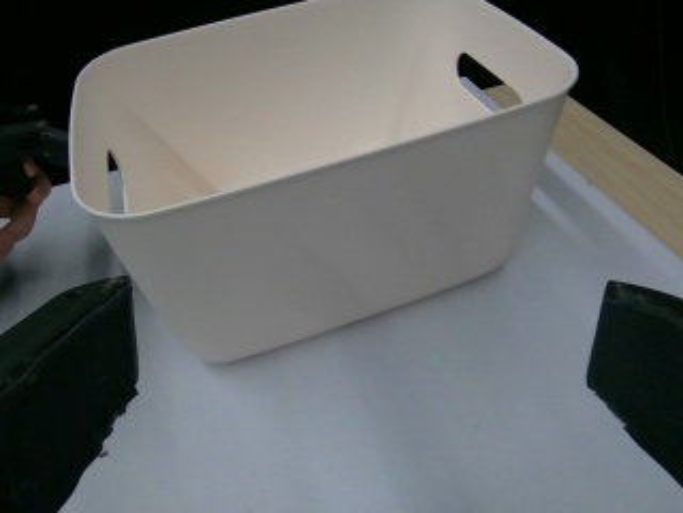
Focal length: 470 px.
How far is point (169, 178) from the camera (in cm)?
37.3
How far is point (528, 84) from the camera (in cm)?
27.8
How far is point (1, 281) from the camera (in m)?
0.39
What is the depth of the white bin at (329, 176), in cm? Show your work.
Real size ≈ 22.8 cm
Opposite edges: (98, 226), (566, 92)
Size in the image = √((566 − 98)² + (226 − 92)²) = 487 px
Distance from the camera = focal length × real size / size in the image = 470 × 22.8 / 487 = 22.0 cm
